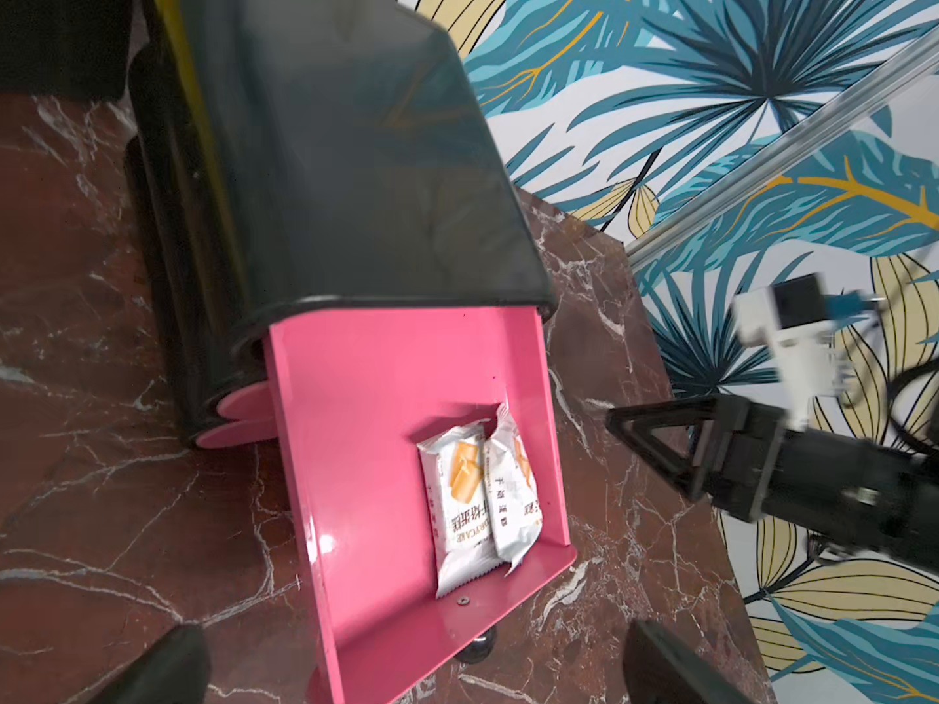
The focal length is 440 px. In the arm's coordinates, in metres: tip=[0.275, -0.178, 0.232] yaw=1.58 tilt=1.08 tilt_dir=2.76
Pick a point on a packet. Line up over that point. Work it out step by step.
Packet: at (453, 451)
Where the gripper would land: (191, 638)
Error right in the image ≈ 0.089 m
Error up in the image ≈ 0.085 m
Image right, in the arm's axes = (cos(yaw), sin(yaw)) = (cos(1.58), sin(1.58)) = (-0.009, 1.000)
Image up, in the arm's axes = (-sin(yaw), cos(yaw)) = (-1.000, -0.009)
Move = error right × image right + error up × image up = 0.089 × (-0.009, 1.000) + 0.085 × (-1.000, -0.009) = (-0.086, 0.088) m
Goal = tip + move = (0.275, -0.178) + (-0.086, 0.088) = (0.189, -0.090) m
Distance to move = √((-0.086)² + 0.088²) = 0.123 m
Lined up to begin with (within 0.02 m)? 0.123 ≥ 0.02, so no
